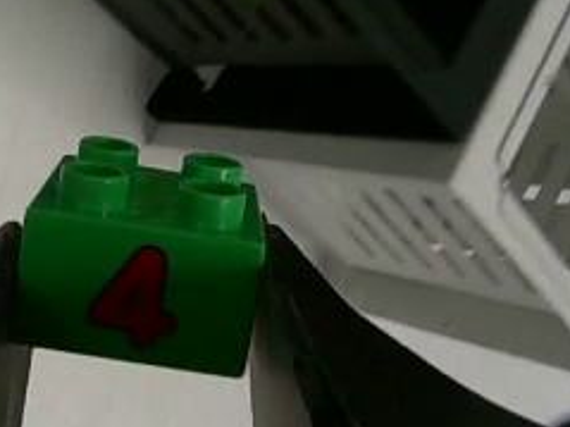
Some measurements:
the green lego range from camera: 5 inches.
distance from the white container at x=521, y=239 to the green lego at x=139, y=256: 6 inches.
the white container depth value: 10 inches.
